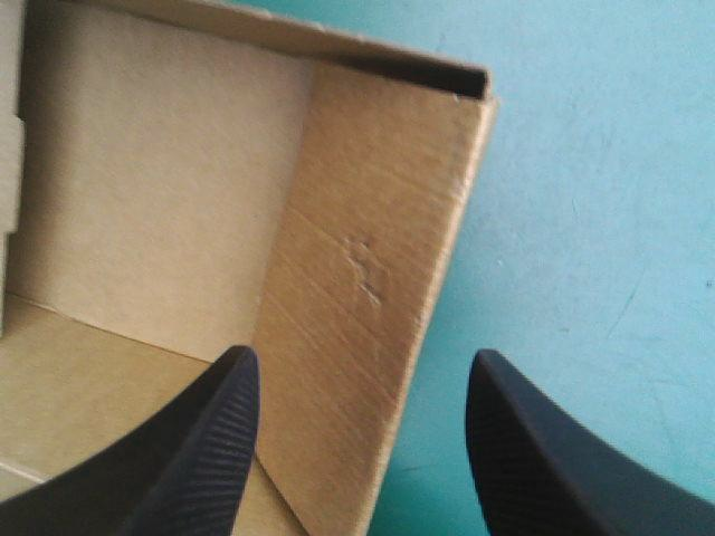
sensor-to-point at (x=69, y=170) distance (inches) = 12.1
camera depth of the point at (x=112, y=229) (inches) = 12.3
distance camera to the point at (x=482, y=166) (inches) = 11.6
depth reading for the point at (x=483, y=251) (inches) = 11.6
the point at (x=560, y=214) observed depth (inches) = 11.4
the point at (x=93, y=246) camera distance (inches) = 12.3
